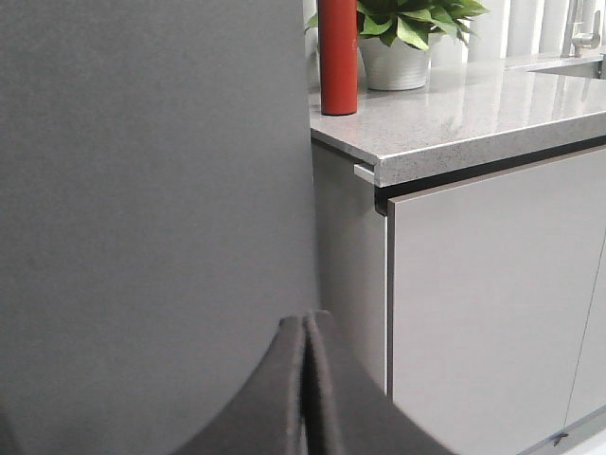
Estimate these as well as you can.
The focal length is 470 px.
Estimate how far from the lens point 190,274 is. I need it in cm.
59.4 centimeters.
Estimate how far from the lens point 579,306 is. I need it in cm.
108.8 centimeters.
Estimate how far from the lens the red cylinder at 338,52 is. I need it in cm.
84.3 centimeters.
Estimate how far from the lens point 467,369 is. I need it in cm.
95.0 centimeters.
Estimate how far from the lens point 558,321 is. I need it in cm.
106.6 centimeters.
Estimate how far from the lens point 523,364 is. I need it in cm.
105.6 centimeters.
